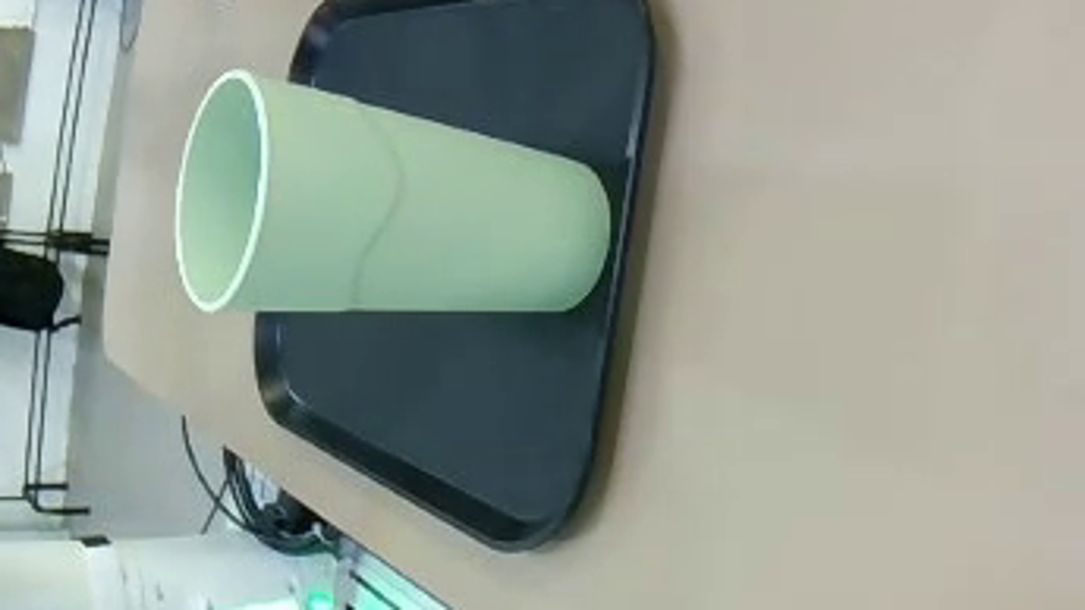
In image terms, the vertical direction the tray at (467, 410) must move to reach the mint cup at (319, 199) is up.
toward the mint cup, the camera-relative depth direction for the tray at (467, 410): closer
For it to be horizontally centred in the picture, the mint cup would have to travel to the right.
